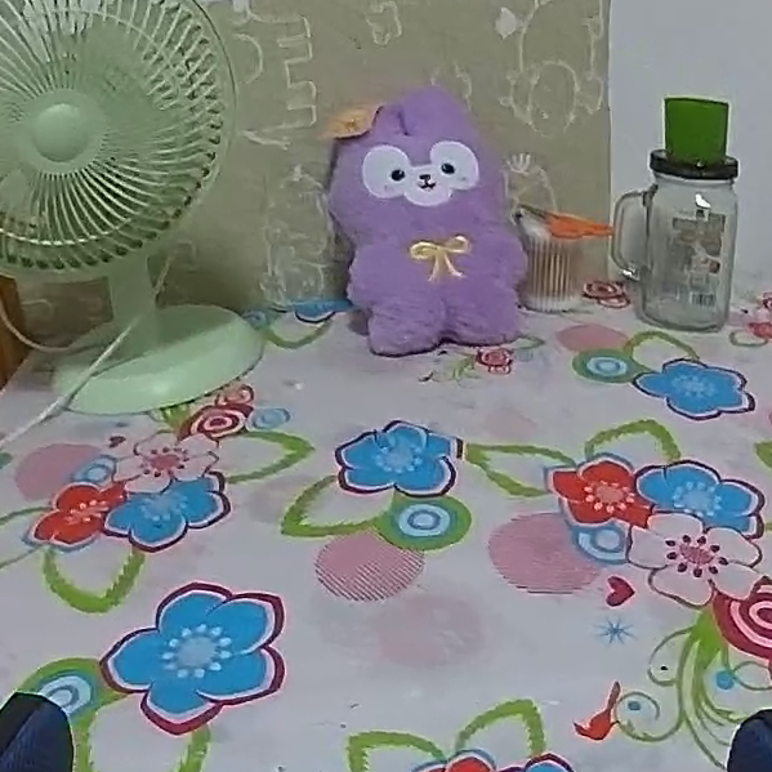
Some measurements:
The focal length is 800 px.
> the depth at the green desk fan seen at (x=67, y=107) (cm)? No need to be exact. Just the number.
40
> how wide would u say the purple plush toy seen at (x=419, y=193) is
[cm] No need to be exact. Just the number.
13
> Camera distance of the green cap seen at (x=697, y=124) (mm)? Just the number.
536
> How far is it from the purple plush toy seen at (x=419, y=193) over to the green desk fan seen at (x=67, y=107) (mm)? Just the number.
277
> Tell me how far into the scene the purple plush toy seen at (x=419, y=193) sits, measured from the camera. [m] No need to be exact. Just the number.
0.58
